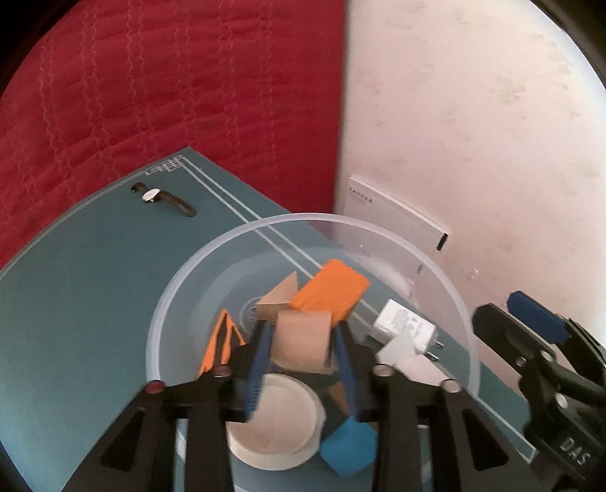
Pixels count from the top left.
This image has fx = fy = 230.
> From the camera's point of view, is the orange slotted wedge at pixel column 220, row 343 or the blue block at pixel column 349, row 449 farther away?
The orange slotted wedge
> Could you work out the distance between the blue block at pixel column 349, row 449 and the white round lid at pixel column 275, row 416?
~4.4 centimeters
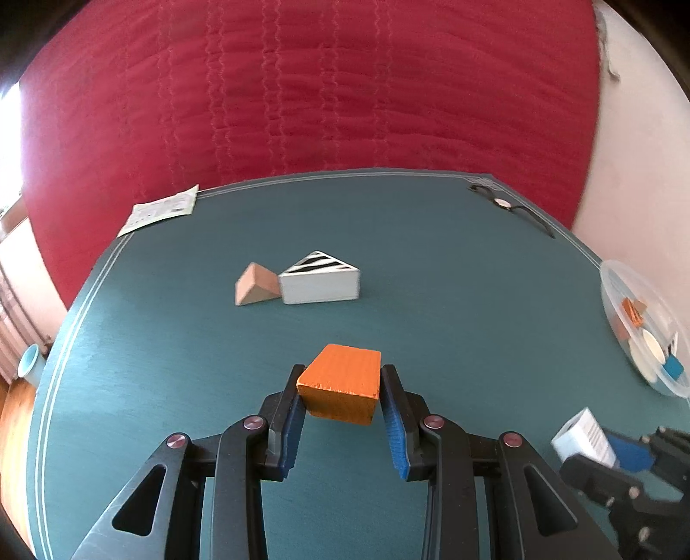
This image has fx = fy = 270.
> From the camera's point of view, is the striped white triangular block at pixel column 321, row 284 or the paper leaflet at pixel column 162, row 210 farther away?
The paper leaflet
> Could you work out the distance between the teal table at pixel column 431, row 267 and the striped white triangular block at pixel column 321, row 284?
~11.5 centimeters
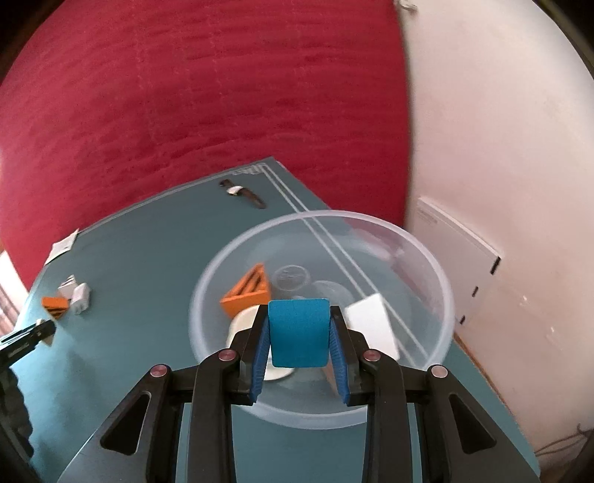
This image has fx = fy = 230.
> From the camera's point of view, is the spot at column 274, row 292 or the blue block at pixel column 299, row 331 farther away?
The spot at column 274, row 292
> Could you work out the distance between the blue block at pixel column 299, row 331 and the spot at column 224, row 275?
~13.5 centimeters
